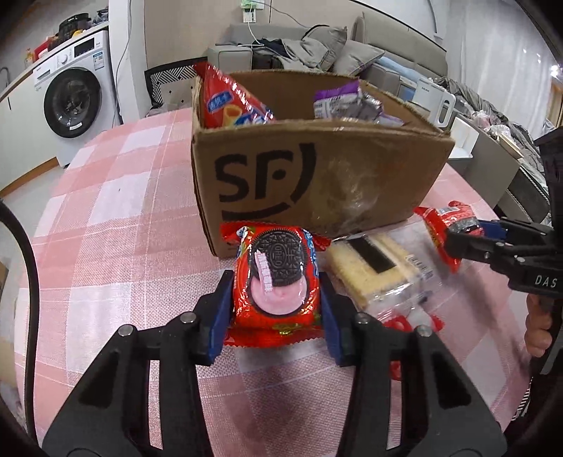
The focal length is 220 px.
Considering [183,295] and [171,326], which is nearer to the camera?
[171,326]

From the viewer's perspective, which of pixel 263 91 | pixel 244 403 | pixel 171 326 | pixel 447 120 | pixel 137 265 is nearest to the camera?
pixel 171 326

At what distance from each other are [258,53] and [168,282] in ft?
4.77

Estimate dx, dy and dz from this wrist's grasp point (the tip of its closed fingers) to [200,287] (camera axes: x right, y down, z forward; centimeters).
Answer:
(-5.6, 1.5, 1.9)

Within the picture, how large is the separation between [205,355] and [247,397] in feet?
0.24

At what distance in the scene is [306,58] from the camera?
116.9cm

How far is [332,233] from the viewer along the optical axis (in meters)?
0.17

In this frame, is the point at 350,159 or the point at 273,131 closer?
the point at 273,131

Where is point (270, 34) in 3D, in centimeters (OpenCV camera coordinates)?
(-4.6, -157.6, 133.3)

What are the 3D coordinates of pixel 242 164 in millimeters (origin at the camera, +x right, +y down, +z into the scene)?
(-17, -28, 105)

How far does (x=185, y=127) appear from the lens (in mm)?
329

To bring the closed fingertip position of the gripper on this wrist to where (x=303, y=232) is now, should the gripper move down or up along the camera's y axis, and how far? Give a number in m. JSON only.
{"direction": "up", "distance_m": 0.028}

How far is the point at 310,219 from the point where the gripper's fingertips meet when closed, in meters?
0.05

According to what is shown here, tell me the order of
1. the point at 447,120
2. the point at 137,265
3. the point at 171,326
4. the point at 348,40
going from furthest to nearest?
the point at 348,40, the point at 447,120, the point at 137,265, the point at 171,326

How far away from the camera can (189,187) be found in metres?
0.22

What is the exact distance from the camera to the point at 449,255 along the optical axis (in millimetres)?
131

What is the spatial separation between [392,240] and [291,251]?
0.316 ft

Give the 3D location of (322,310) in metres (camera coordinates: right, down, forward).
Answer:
(0.022, 0.044, 0.096)

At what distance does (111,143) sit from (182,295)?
34.3 cm

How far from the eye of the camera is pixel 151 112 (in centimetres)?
137.1

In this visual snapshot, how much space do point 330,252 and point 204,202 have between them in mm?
91

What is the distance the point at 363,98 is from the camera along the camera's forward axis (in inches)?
5.91

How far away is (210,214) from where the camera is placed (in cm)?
12.5

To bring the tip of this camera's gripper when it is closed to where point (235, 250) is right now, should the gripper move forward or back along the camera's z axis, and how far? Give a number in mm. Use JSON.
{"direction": "forward", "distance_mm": 28}

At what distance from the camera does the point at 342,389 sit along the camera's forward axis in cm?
10.4

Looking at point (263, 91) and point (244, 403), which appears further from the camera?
point (263, 91)

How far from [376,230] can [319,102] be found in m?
0.14
